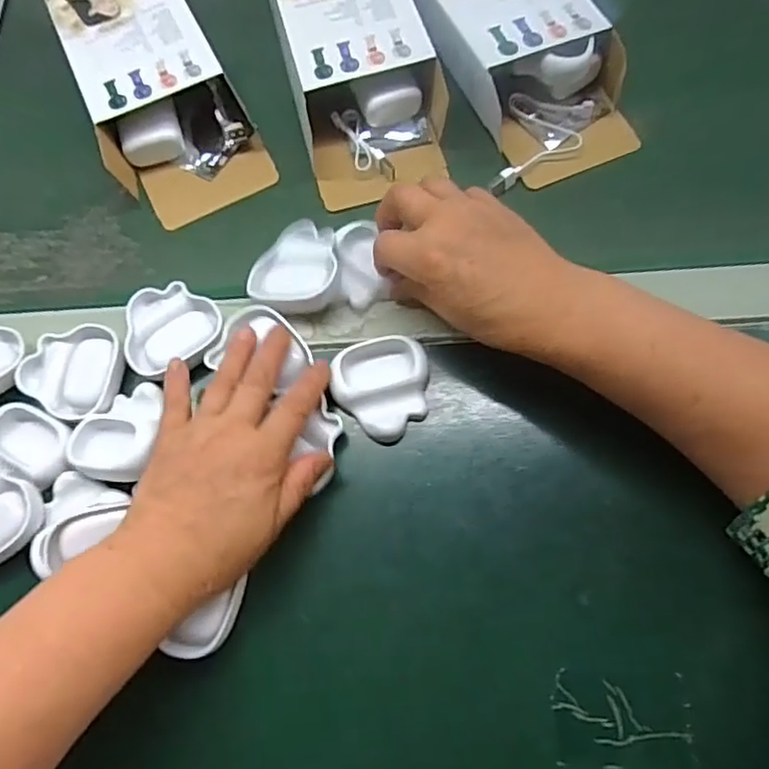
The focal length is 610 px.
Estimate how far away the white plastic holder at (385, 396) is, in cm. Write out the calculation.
Edges: (384, 336), (384, 444)
Actual span ≈ 6.6 cm
Span in the image = 444 − 336 = 108 px
Distance from the camera = focal length × actual span / span in the image = 610 × 6.6 / 108 = 37.3 cm
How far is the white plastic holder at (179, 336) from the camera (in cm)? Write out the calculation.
Edges: (158, 288), (158, 381)
Actual span ≈ 6.1 cm
Span in the image = 381 − 288 = 93 px
Distance from the camera = focal length × actual span / span in the image = 610 × 6.1 / 93 = 40.0 cm
